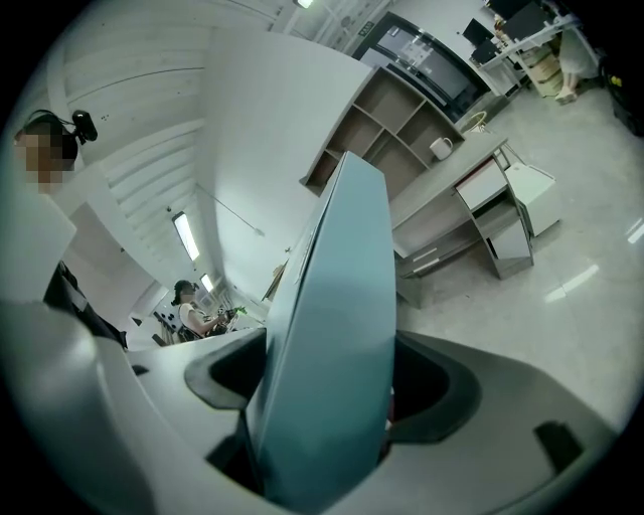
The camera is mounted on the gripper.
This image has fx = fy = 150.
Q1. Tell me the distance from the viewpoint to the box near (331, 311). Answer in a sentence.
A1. Seen from the camera, the box near (331, 311) lies at a depth of 87 millimetres.

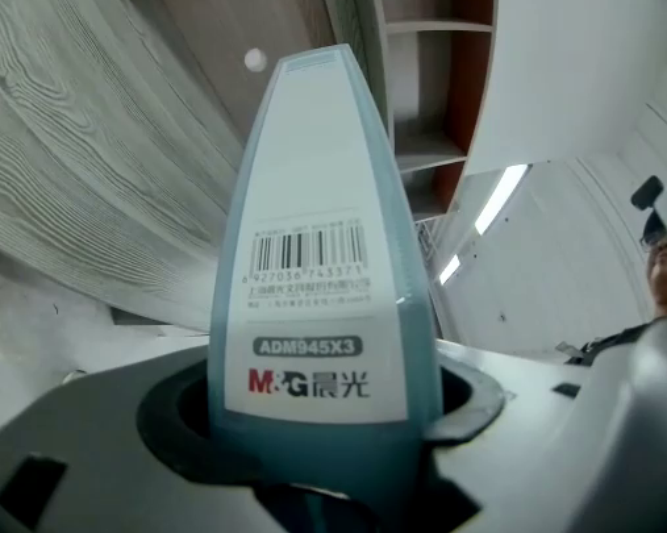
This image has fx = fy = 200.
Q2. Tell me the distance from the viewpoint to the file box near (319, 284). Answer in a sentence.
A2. Seen from the camera, the file box near (319, 284) lies at a depth of 68 millimetres.

